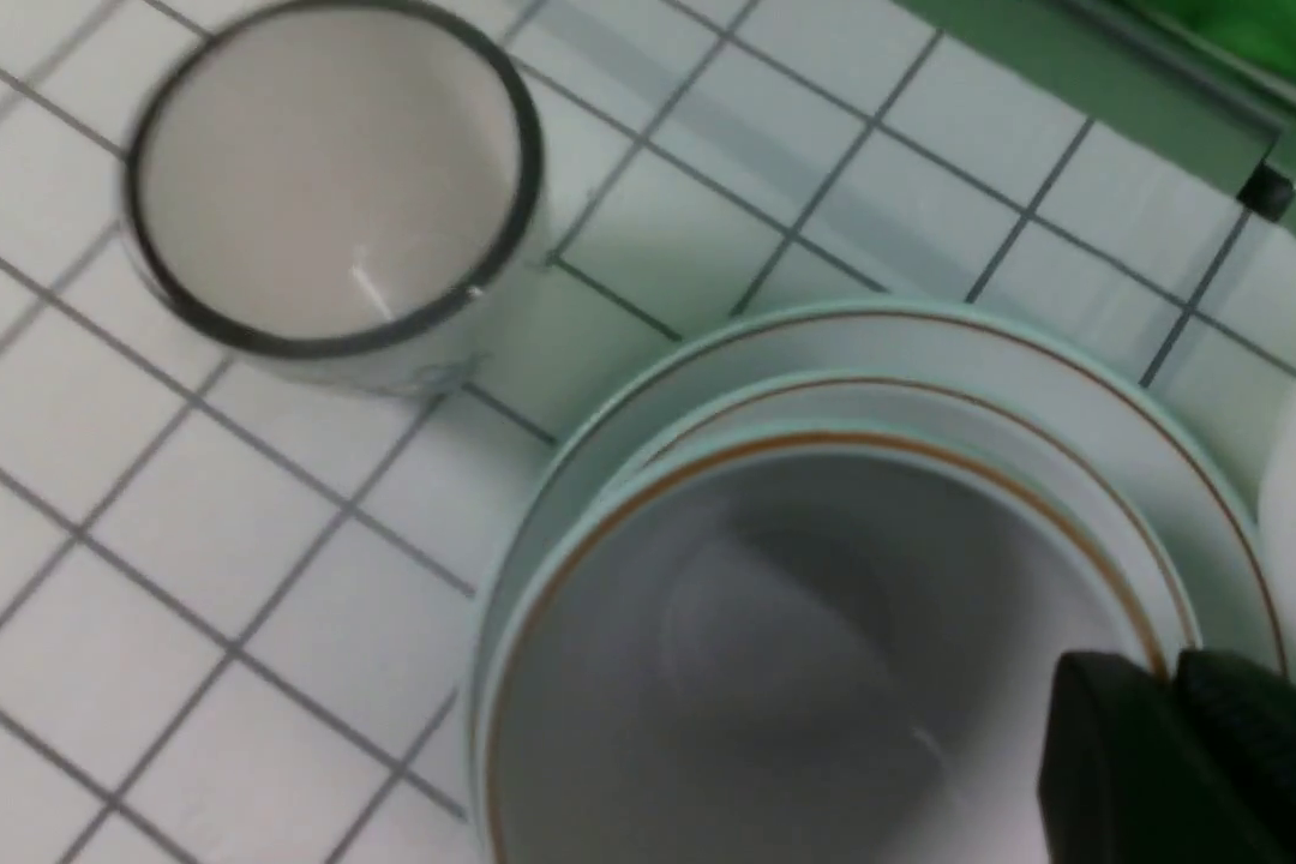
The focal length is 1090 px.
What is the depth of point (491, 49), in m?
0.21
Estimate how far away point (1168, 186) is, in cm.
28.7
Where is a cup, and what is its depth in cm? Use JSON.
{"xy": [336, 202], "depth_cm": 24.0}
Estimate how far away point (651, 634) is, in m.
0.25
